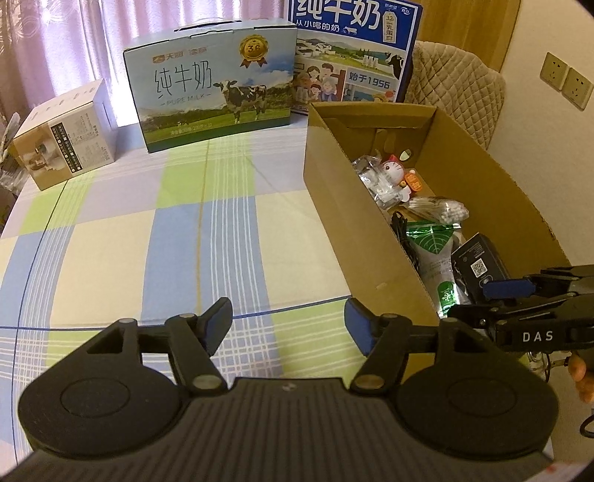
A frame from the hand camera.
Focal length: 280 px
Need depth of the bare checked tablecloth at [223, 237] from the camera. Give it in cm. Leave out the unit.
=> 34.3
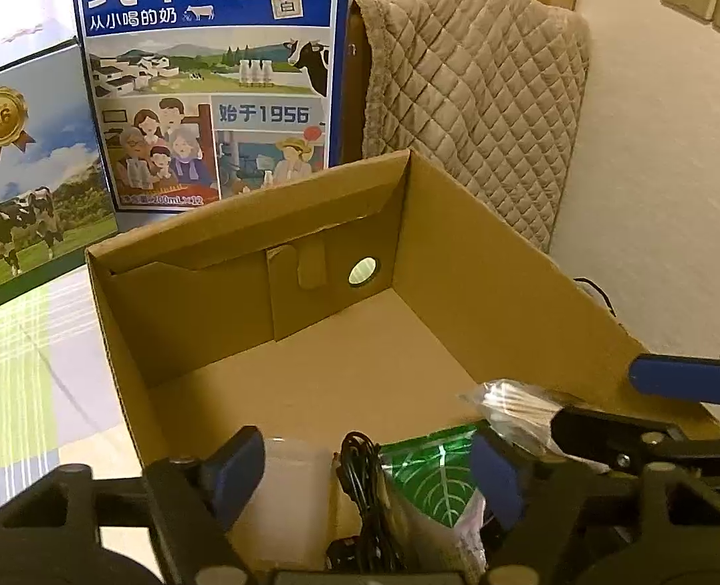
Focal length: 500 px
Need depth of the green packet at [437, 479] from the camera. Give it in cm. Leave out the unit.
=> 26.6
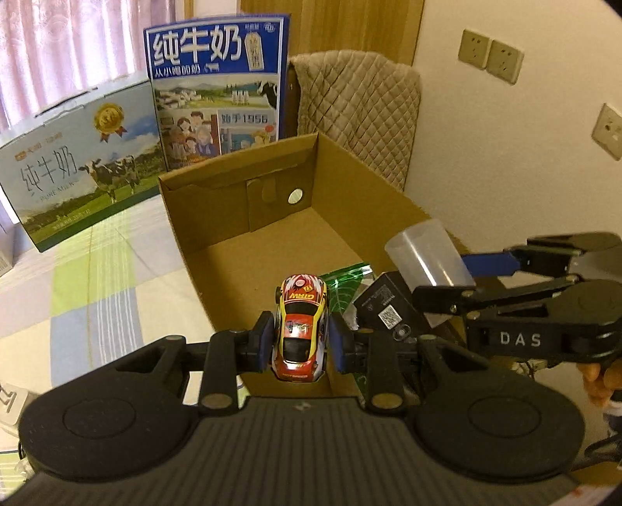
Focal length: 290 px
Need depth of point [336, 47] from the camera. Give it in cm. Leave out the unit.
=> 52.9
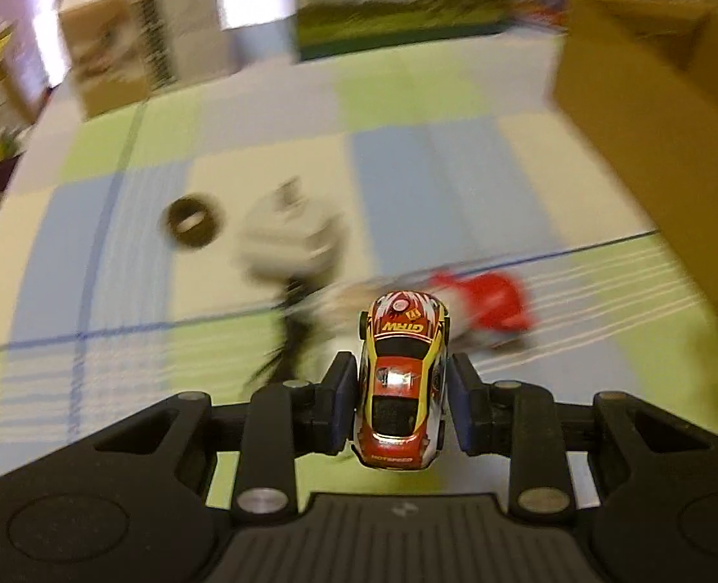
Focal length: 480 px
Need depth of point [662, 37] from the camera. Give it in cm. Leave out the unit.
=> 39.9
